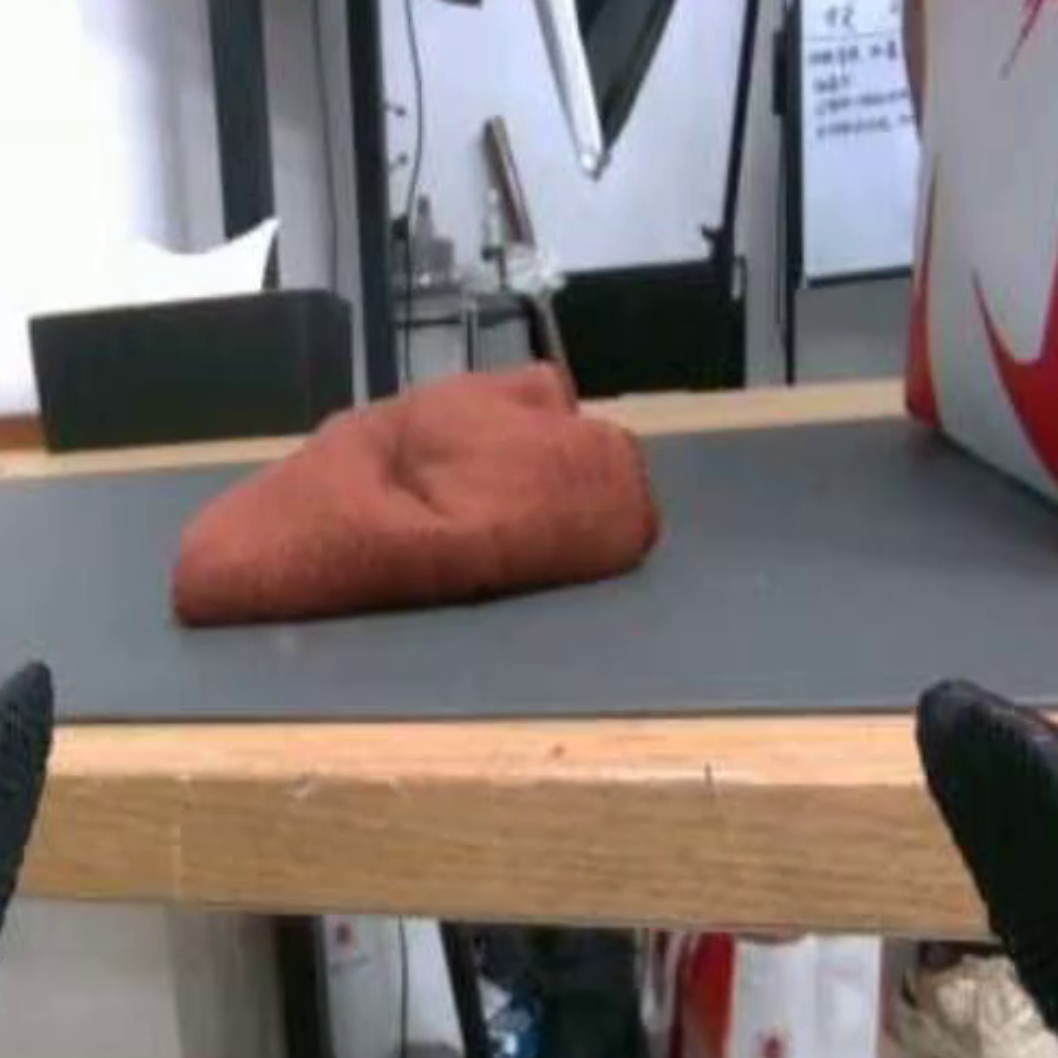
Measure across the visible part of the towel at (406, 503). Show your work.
Physical size ≈ 6.6 cm
Edge pixels: (389, 398), (423, 606)
Apparent size = √((423 - 389)² + (606 - 398)²) = 211 px
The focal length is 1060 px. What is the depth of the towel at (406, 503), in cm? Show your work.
Depth = focal length × physical size / apparent size = 1060 × 6.6 / 211 = 33.2 cm
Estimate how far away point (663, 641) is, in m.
0.256
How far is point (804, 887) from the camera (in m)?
0.188
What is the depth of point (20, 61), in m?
0.893
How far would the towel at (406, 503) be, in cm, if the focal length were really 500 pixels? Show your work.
Depth = focal length × physical size / apparent size = 500 × 6.6 / 211 = 15.6 cm
